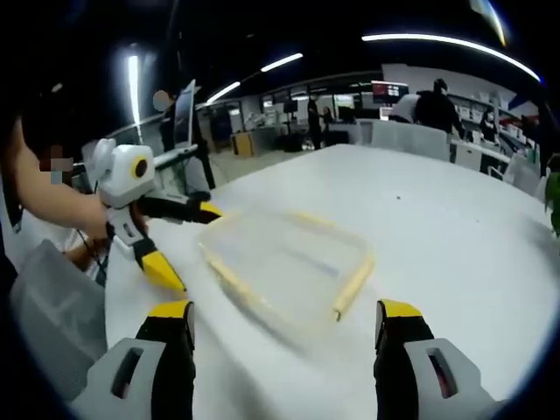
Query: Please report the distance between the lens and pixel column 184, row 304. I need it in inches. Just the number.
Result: 3.5
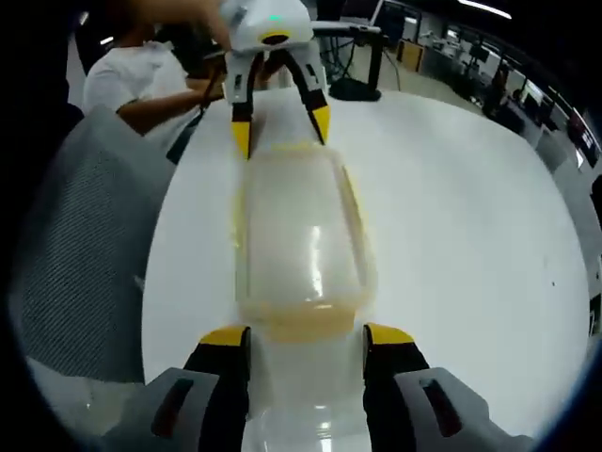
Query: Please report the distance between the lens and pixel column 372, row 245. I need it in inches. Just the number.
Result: 6.6
